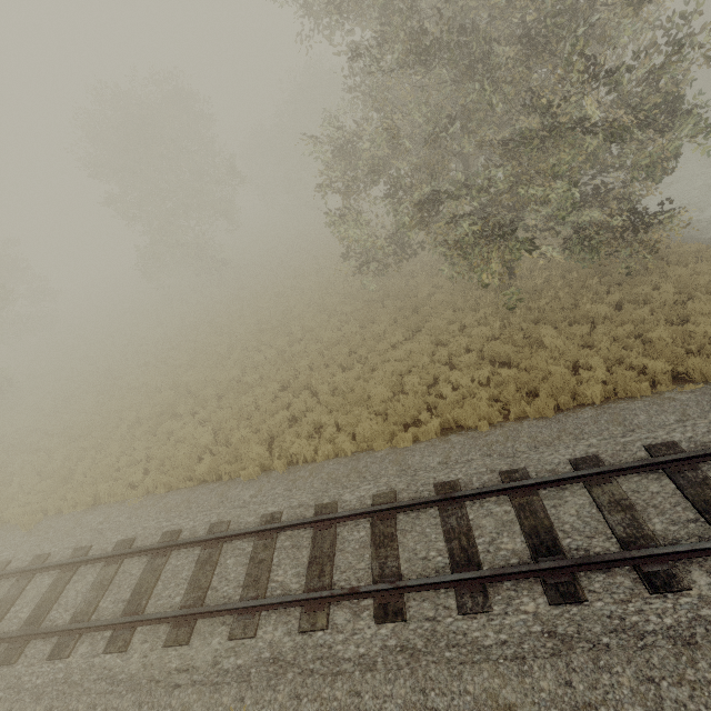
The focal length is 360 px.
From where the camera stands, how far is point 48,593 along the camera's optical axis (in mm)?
8586

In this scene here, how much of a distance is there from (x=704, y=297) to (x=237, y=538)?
14582mm

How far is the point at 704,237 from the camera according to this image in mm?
14039

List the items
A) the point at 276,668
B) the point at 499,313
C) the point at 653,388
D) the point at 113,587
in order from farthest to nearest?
1. the point at 499,313
2. the point at 653,388
3. the point at 113,587
4. the point at 276,668

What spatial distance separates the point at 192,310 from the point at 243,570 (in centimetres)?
2264

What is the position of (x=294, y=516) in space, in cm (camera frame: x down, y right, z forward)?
(374, -141, 829)

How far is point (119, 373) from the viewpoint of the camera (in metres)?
21.4

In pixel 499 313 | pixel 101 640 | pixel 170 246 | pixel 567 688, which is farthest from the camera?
pixel 170 246

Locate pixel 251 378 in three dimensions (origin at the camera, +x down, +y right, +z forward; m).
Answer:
(0.94, -4.30, 14.73)

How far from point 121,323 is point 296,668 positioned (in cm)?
3260

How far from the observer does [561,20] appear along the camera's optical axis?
7254 mm

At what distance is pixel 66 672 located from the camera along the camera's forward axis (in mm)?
6957

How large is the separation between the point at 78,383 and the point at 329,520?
2145 centimetres

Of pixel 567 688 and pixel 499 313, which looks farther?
pixel 499 313

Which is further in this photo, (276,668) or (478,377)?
(478,377)

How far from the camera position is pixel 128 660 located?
6.76 metres

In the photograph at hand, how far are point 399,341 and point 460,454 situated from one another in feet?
21.0

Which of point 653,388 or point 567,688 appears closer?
point 567,688

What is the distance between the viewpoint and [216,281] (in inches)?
1252

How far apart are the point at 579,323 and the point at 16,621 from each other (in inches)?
686

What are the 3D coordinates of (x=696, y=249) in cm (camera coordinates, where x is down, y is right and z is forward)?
(-384, 1233, 1288)

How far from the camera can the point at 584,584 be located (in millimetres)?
5539
